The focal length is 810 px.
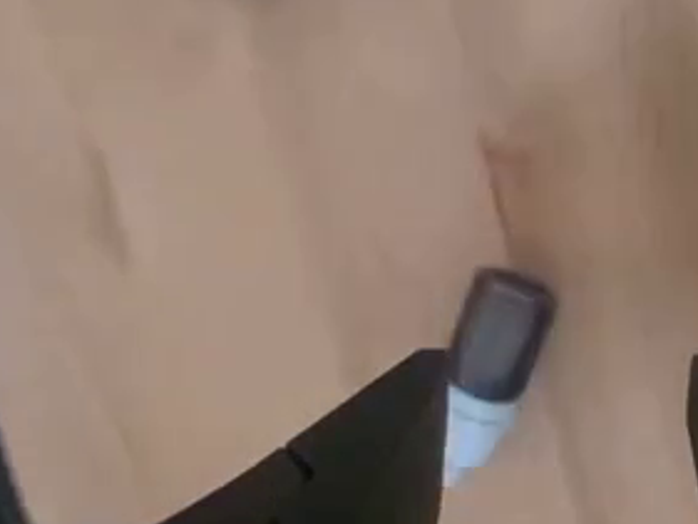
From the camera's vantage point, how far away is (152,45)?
0.654ft

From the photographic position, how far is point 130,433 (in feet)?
0.734

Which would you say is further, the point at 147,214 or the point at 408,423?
the point at 147,214

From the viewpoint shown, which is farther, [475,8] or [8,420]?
[8,420]

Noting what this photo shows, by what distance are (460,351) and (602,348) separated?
3.2cm

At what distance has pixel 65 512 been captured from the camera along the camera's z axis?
237 mm

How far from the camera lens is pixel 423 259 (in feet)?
0.603

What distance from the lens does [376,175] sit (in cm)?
18.4

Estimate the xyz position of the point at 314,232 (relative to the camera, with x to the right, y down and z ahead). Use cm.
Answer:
(-0.7, -0.7, 19.3)

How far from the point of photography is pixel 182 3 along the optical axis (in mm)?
194

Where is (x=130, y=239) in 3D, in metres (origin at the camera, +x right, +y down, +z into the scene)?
(-0.052, -0.006, 0.212)

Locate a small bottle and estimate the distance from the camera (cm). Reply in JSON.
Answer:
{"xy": [493, 361], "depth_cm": 16.6}

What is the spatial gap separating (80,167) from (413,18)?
92 millimetres

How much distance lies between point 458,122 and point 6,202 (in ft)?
0.395

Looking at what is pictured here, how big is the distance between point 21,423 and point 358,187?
11.8 centimetres

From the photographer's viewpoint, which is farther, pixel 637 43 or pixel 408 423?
pixel 637 43

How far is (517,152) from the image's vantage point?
0.560 ft

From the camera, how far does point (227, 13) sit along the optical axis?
191 millimetres
